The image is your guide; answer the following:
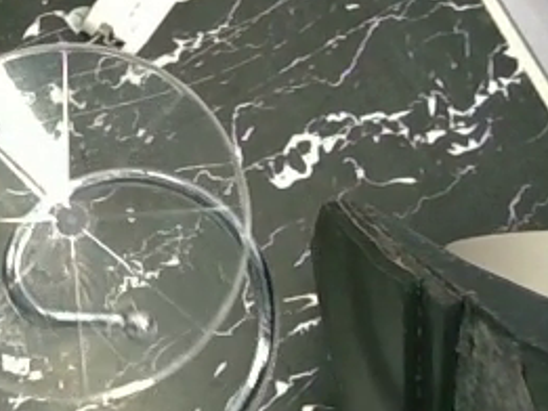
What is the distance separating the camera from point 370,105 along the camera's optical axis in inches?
21.41

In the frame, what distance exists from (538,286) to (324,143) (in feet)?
0.580

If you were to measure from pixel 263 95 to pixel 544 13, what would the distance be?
21.0 cm

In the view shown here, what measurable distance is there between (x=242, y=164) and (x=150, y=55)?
0.285 ft

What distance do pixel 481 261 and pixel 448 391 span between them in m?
0.339

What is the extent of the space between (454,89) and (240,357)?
22.7 centimetres

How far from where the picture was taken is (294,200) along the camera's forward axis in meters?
0.519

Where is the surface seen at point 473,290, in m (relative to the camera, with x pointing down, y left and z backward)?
(0.010, -0.023, -0.104)

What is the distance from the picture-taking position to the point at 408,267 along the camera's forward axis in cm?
11.2

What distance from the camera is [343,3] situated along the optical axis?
1.779 feet

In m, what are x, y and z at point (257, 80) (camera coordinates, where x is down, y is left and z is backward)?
(-0.078, 0.011, -0.515)

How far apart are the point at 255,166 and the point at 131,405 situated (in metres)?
0.158

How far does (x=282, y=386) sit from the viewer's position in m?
0.507

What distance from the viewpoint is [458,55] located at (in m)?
0.573

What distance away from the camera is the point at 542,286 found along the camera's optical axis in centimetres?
39.1

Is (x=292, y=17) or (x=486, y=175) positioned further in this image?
(x=486, y=175)

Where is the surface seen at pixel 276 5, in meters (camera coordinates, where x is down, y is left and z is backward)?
(-0.127, -0.001, -0.524)

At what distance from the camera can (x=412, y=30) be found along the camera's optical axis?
0.561 metres

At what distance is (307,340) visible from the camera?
20.29 inches
